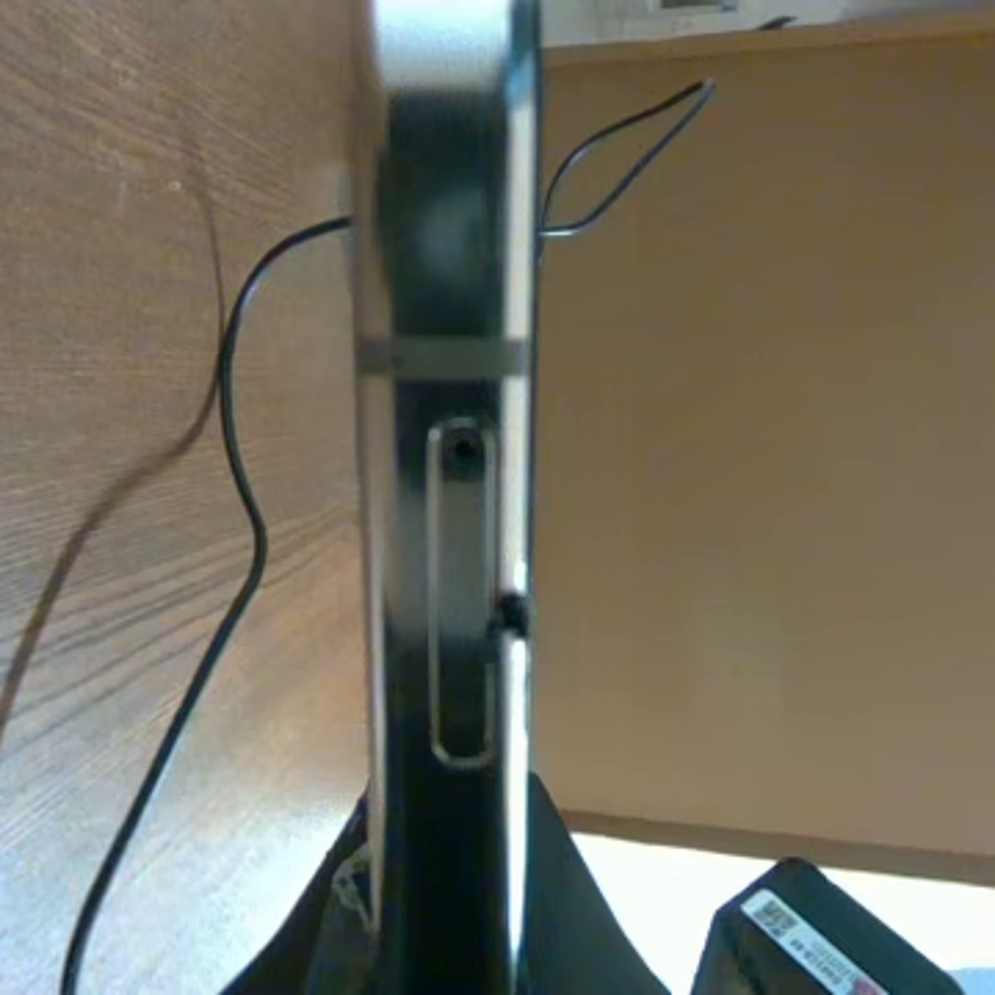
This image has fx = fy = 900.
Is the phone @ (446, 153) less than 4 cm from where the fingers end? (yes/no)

No.

